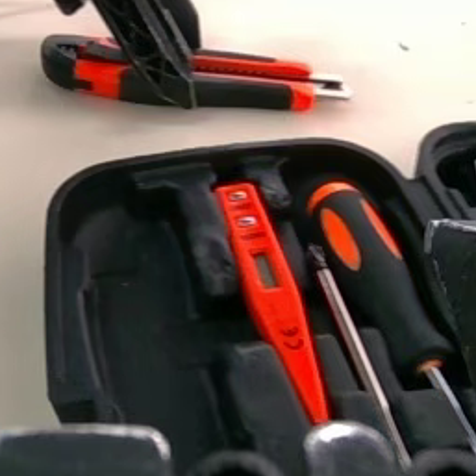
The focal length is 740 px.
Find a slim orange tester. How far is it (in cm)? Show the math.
Position in the image: (267, 288)
Edge pixels: (248, 311), (301, 294)
Size in pixels = sqrt((301 - 248)^2 + (311 - 294)^2) = 56 px
Real size: about 2.0 cm
Distance from the camera = focal length * real size / size in pixels = 740 * 2.0 / 56 = 26.4 cm
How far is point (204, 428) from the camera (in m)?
0.233
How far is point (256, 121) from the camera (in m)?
0.356
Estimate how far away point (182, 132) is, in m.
0.348
